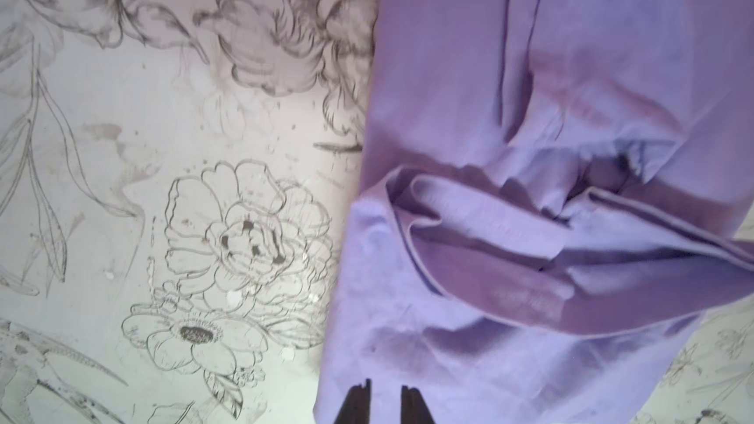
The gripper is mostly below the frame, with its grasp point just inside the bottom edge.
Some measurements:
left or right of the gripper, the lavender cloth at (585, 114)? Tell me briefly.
Right, judging by the image.
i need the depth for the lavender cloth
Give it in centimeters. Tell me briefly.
Around 15.0 centimeters.
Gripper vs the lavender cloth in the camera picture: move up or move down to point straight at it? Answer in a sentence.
The answer is up.
